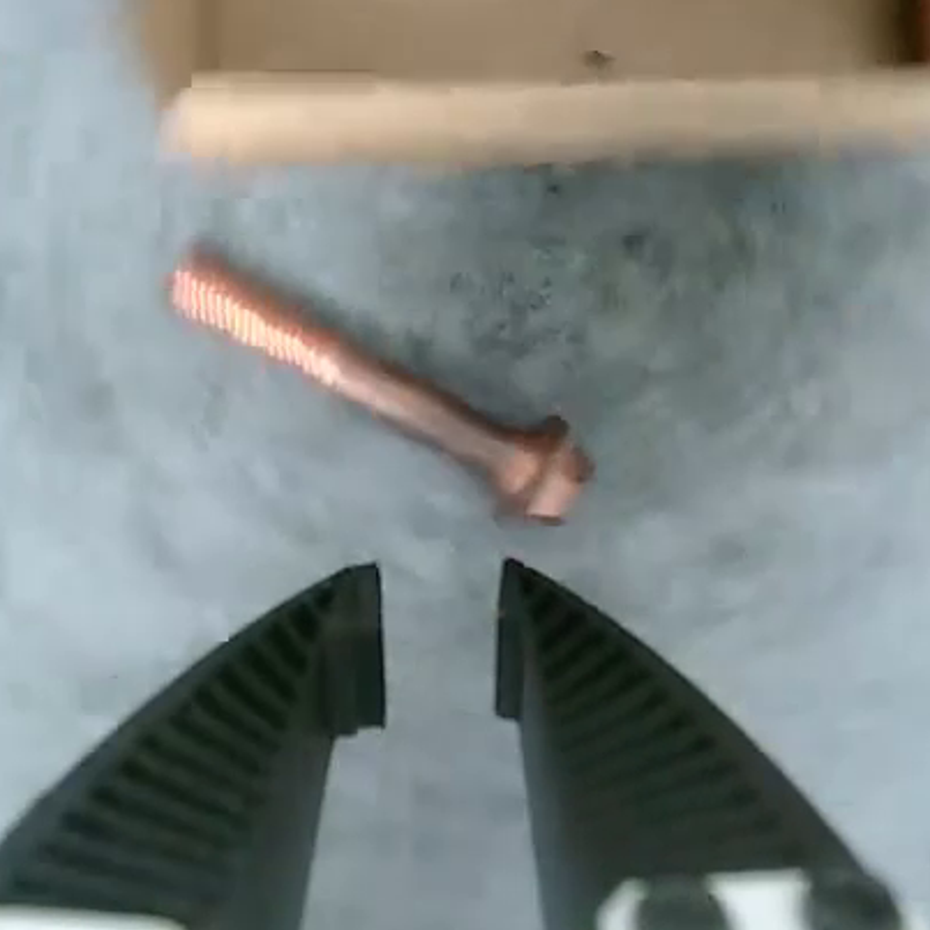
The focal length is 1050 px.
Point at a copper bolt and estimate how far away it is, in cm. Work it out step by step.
Position in the image: (534, 467)
Endpoints: (171, 296), (580, 487)
Apparent size = √((580 - 171)² + (487 - 296)²) = 451 px
Real size ≈ 6.7 cm
Depth = focal length · real size / apparent size = 1050 · 6.7 / 451 = 15.6 cm
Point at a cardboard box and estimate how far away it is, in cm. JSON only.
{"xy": [319, 26], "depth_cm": 13.3}
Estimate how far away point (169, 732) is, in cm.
9.7
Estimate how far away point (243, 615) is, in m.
0.17
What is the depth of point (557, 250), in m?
0.15
